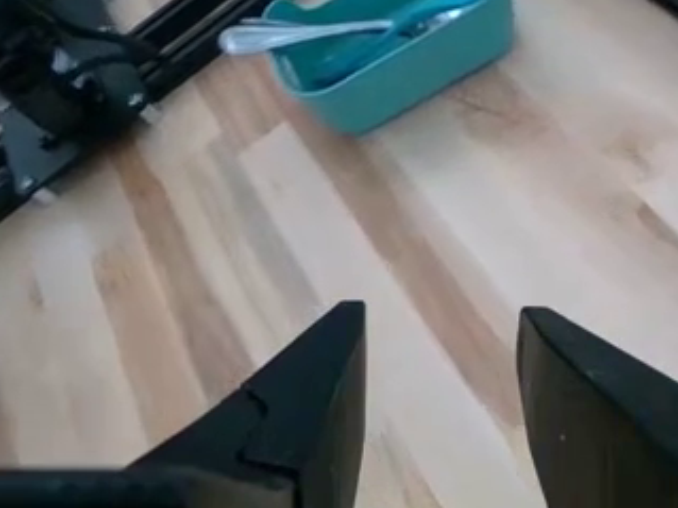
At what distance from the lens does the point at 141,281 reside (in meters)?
0.479

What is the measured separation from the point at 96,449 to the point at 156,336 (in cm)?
7.5

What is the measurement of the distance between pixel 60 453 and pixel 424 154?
292 mm

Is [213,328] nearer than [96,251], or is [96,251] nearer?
[213,328]

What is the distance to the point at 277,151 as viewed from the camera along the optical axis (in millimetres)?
480

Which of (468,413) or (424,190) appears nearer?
(468,413)

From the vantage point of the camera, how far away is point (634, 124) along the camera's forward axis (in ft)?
1.234

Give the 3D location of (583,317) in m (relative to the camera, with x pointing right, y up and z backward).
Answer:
(0.123, -0.032, -0.343)

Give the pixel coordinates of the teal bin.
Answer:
[400,18]

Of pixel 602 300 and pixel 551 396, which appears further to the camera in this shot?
pixel 602 300

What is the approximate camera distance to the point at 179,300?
45.8cm

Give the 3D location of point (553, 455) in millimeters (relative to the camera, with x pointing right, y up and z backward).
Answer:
(27, -26, -88)

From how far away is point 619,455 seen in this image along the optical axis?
69 mm

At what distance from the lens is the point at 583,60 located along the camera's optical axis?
0.408 meters

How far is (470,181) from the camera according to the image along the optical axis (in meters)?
0.405

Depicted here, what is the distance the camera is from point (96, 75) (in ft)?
1.822

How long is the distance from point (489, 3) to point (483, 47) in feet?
0.110

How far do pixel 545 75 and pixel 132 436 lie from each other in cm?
33.3
